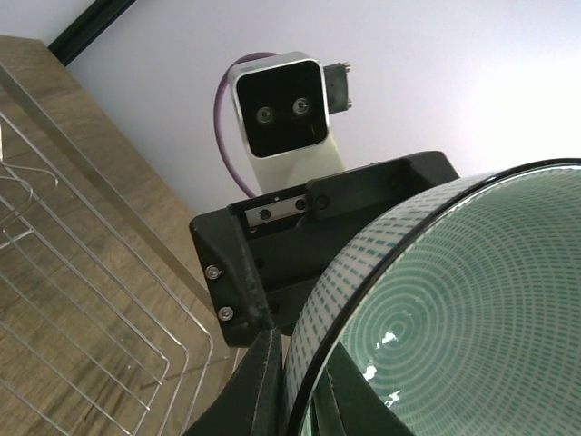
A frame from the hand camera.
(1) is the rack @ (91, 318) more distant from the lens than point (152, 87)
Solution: No
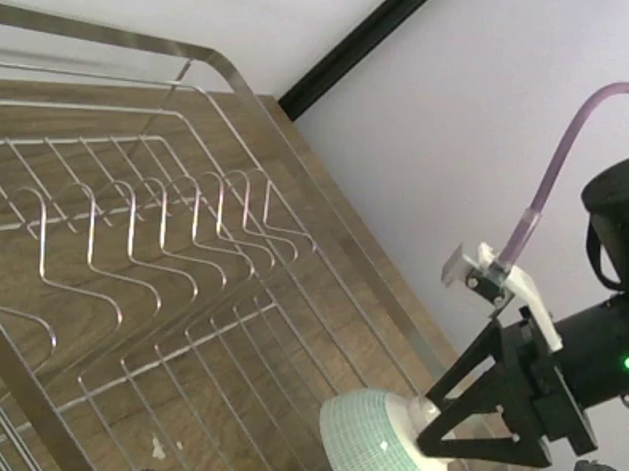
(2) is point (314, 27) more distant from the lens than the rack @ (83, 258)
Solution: Yes
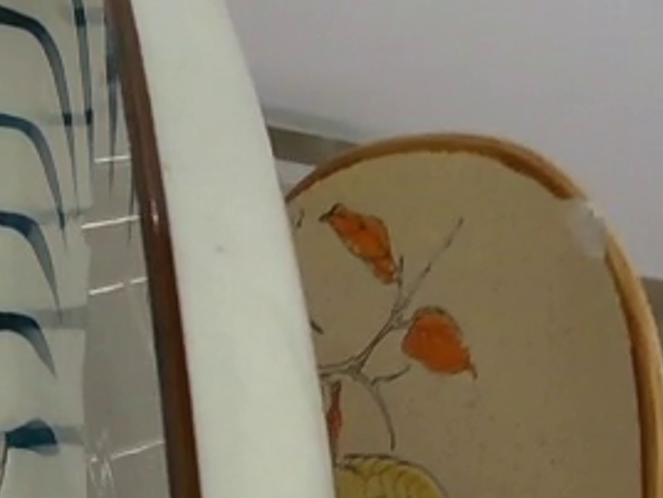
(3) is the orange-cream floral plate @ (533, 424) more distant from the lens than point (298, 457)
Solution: Yes
